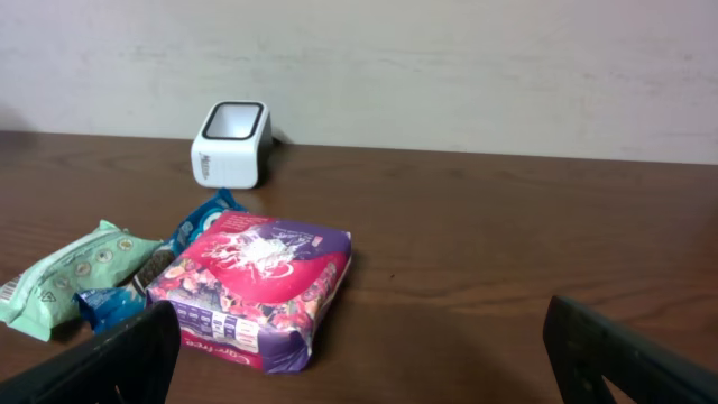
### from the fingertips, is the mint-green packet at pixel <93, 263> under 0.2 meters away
no

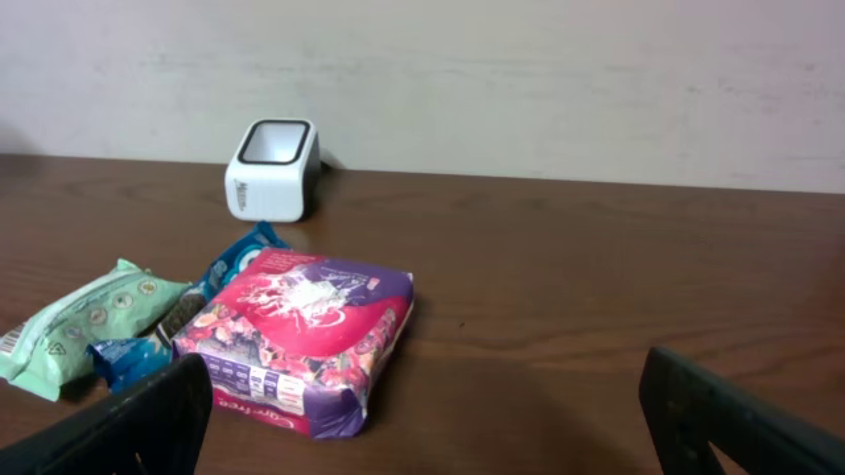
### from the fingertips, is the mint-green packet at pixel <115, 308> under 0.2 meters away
no

